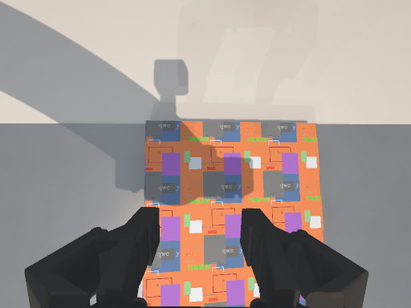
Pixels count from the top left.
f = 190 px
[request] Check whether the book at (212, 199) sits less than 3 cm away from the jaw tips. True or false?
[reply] False
